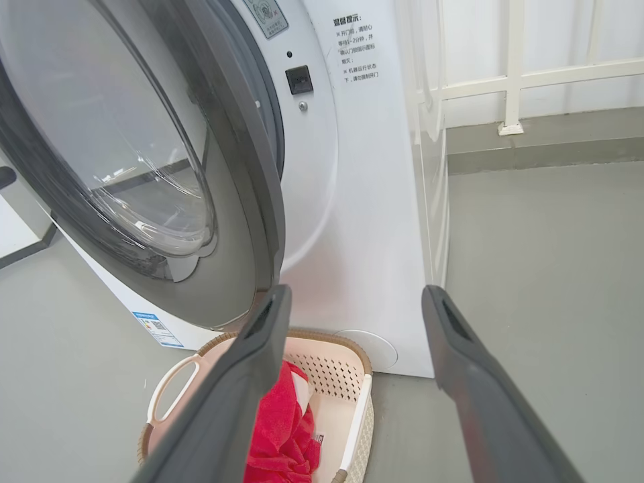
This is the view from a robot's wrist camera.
| farther one between the white washing machine at pixel column 373, row 202 and the point at column 515, row 331 | point at column 515, row 331 |
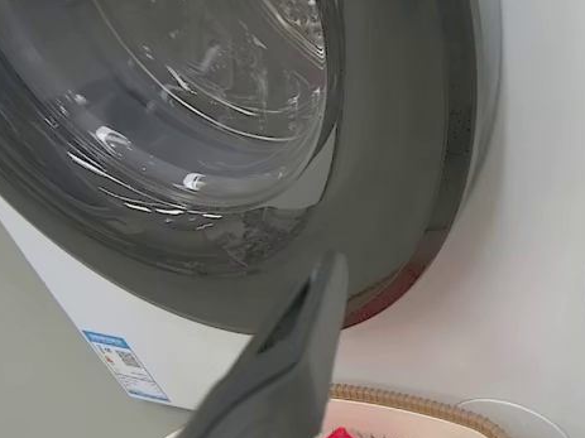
| farther one between the point at column 36, row 202 and the point at column 134, row 332 | point at column 134, row 332 |
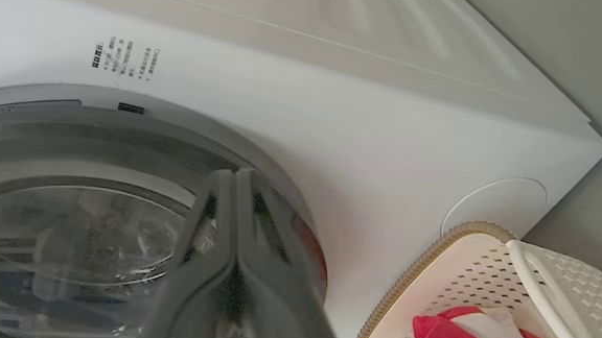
| farther one between the point at column 70, row 78 and the point at column 102, row 314 | point at column 102, row 314 |
